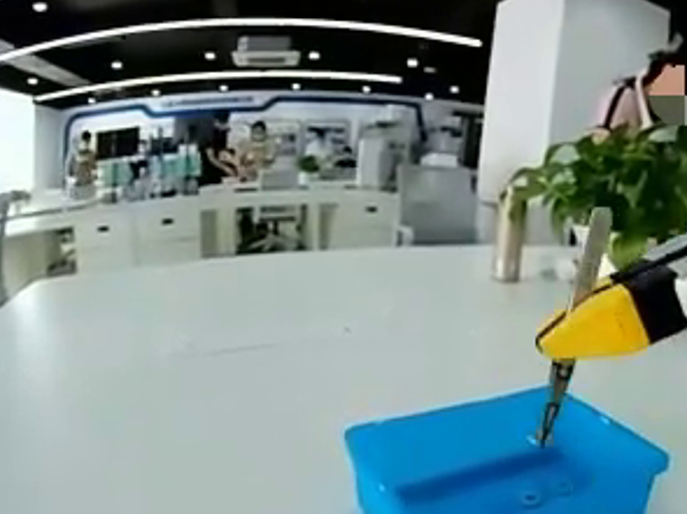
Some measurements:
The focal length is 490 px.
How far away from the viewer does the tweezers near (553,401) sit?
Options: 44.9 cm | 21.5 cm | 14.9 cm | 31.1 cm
21.5 cm
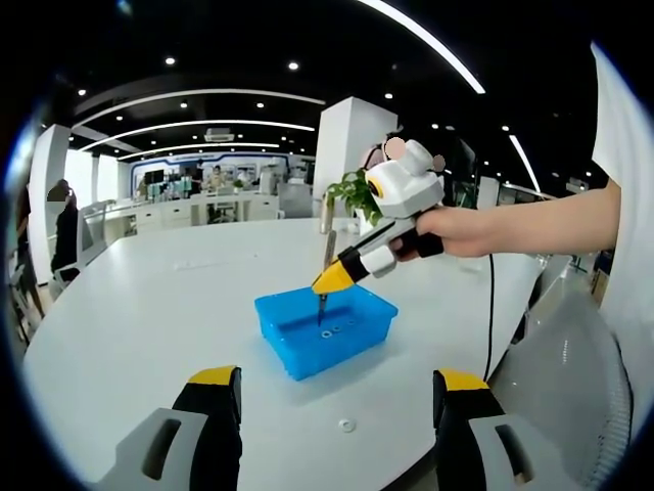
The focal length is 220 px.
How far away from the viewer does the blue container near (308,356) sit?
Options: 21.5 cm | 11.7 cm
21.5 cm
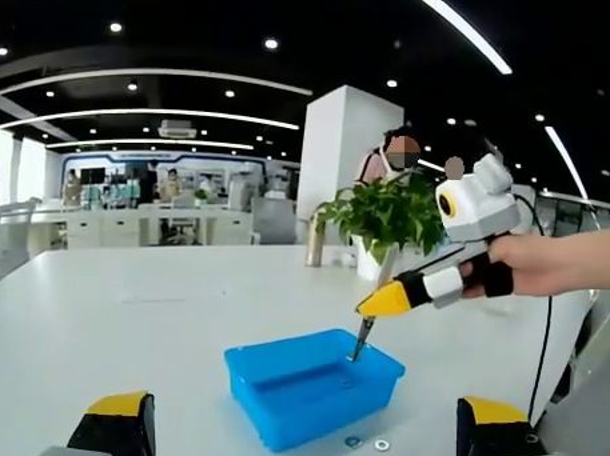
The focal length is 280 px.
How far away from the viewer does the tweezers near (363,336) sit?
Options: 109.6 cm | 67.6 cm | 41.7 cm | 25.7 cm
25.7 cm
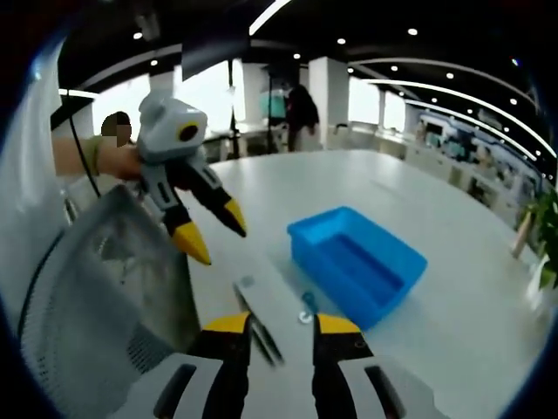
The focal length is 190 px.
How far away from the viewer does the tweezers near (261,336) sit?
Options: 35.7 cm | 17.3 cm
17.3 cm
